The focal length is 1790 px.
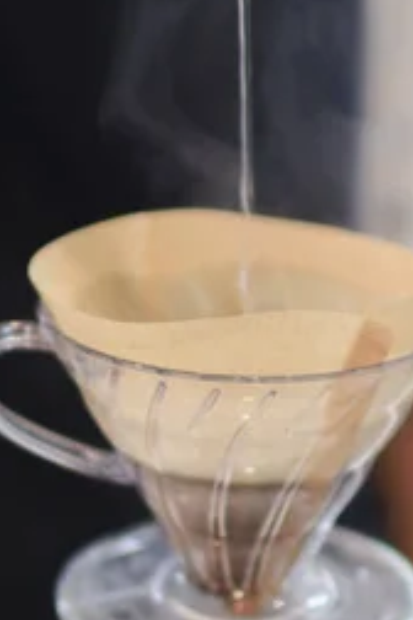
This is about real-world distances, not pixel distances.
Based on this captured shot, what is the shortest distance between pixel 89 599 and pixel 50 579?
0.29 m

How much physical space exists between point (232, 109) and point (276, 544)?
30cm

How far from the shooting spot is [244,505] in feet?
1.76

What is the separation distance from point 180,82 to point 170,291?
0.77 ft

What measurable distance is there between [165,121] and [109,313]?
26 cm

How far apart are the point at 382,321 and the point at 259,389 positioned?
52mm

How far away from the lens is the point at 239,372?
1.65 feet

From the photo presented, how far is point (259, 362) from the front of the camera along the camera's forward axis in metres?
0.50

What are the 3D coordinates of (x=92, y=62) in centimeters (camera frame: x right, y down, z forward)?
(-5, -11, 81)

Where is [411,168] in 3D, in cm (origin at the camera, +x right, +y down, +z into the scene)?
(10, -7, 91)

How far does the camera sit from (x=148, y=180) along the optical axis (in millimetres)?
815

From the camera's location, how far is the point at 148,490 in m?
0.56

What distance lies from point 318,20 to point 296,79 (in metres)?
0.03

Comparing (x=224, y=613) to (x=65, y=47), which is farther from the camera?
(x=65, y=47)

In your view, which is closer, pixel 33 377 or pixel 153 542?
pixel 153 542

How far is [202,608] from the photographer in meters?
0.57

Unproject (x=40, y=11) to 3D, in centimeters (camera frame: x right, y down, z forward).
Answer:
(-7, -13, 80)

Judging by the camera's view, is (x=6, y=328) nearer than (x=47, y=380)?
Yes

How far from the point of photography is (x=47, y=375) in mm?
831

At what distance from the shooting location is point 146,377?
0.51 meters

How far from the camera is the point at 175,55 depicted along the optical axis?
2.61 feet
